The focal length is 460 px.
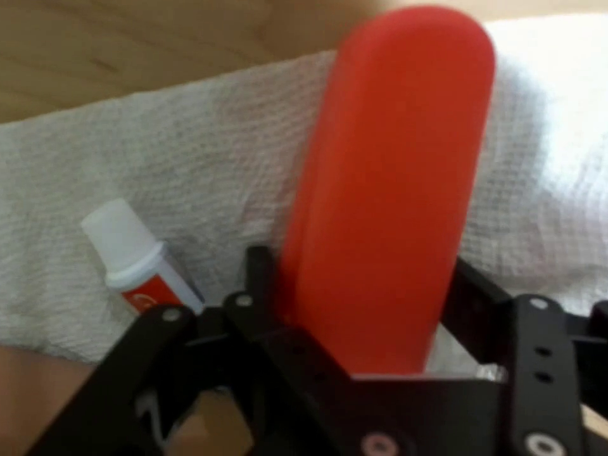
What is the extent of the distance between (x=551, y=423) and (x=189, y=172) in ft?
0.389

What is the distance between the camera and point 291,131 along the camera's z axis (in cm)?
14.6

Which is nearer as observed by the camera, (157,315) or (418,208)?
(157,315)

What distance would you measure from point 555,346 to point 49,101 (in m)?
0.155

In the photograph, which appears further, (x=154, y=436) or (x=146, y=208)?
(x=146, y=208)

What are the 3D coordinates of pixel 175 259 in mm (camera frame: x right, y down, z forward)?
(-46, 11, 163)

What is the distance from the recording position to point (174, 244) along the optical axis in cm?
16.3

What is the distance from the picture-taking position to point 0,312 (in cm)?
17.5

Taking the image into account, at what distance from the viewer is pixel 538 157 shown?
0.152 m

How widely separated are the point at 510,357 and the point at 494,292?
3.7cm

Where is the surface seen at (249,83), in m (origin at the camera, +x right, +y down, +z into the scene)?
(-0.017, -0.045, 0.143)

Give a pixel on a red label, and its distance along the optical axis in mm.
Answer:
(151, 293), 154 mm

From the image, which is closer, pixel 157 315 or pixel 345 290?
pixel 157 315

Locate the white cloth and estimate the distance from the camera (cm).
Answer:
(163, 159), 15.1 cm

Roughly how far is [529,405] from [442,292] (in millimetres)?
61

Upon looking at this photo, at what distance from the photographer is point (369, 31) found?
120 mm

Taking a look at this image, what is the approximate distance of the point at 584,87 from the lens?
0.484 ft

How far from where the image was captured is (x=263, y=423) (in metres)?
0.106

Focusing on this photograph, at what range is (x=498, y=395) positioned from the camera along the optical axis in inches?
3.56
